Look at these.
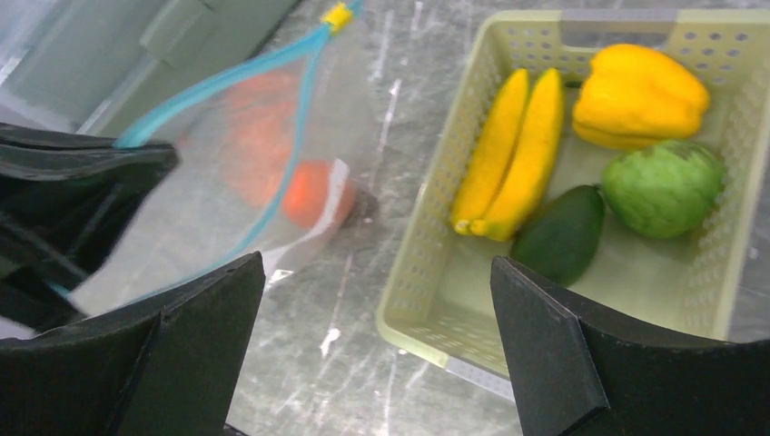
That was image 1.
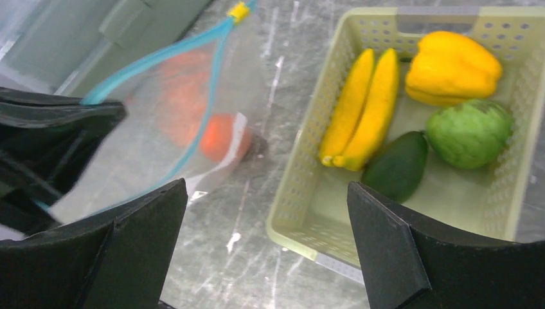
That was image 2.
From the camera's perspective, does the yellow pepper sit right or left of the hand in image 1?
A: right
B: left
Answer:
A
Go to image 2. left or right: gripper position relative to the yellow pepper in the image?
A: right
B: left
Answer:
B
